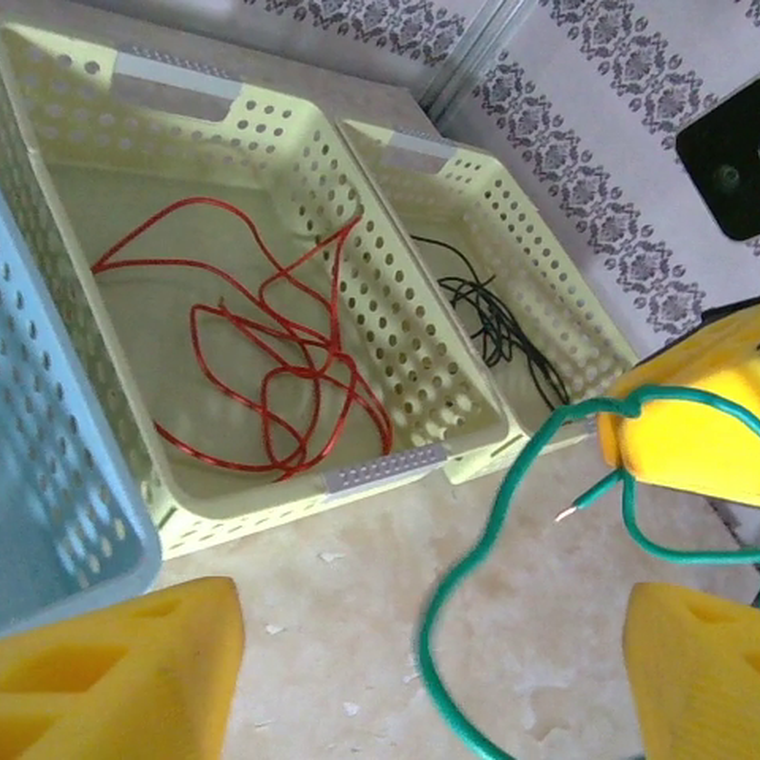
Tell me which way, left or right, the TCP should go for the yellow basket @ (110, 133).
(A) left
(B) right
(A)
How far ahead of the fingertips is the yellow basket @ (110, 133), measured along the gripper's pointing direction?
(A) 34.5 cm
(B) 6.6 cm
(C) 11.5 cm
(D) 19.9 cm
(A)
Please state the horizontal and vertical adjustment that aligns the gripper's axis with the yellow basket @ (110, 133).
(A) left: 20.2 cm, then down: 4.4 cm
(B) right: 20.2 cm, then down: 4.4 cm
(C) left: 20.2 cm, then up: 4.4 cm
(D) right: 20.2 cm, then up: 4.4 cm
(C)
